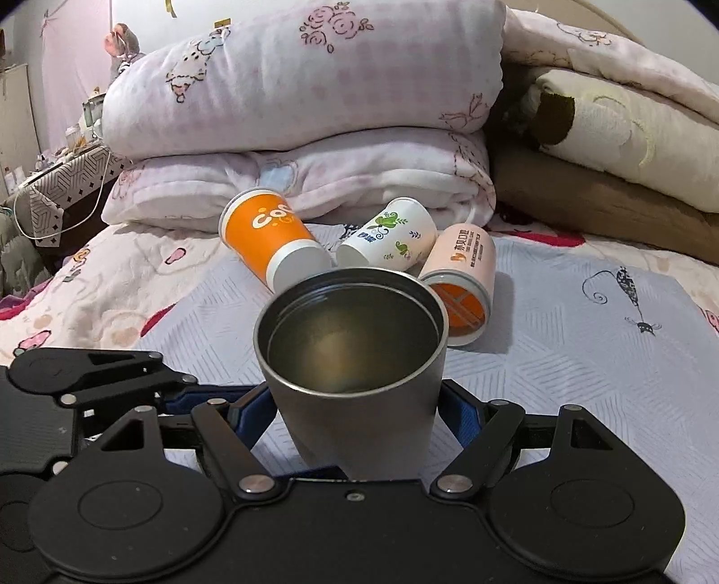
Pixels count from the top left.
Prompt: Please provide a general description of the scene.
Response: A black robotic gripper holds an open, silver-grey vessel above a bed covered with patterned fabrics. Several colourful cylindrical containers lie on the bed beyond it, and thick folded bedding is stacked behind them. A cluttered surface with a patterned covering is visible at the left in the background.

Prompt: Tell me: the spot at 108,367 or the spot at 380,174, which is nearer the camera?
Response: spot at 108,367

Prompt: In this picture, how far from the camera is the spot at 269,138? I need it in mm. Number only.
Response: 385

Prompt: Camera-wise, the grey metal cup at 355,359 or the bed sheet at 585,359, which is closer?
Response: grey metal cup

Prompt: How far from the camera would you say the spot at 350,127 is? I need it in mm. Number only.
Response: 364

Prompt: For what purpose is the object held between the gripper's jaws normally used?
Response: It is normally used for holding a beverage to drink.

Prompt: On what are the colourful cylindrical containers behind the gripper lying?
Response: On the light blue cloth

